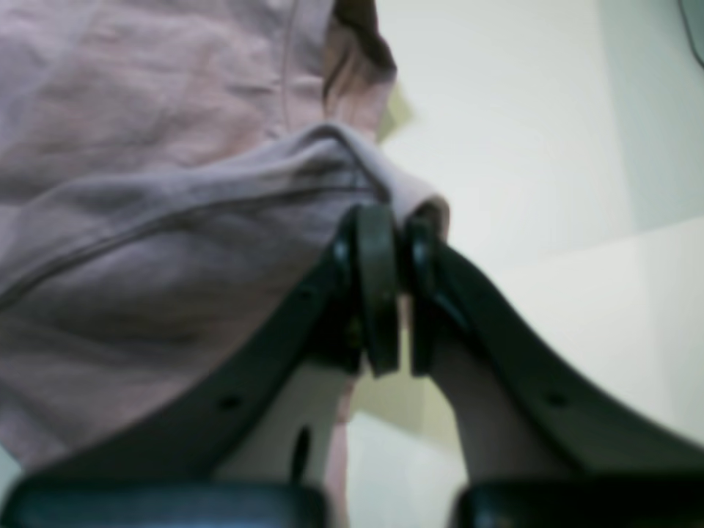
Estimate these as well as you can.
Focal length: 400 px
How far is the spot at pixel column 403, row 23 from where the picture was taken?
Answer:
around 0.281 m
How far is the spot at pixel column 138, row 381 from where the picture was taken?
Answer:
around 0.163 m
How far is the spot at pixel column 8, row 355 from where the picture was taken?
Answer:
around 0.156 m
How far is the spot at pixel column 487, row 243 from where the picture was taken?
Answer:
around 0.238 m
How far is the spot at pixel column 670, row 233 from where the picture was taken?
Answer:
around 0.266 m
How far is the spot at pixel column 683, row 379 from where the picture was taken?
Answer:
around 0.232 m
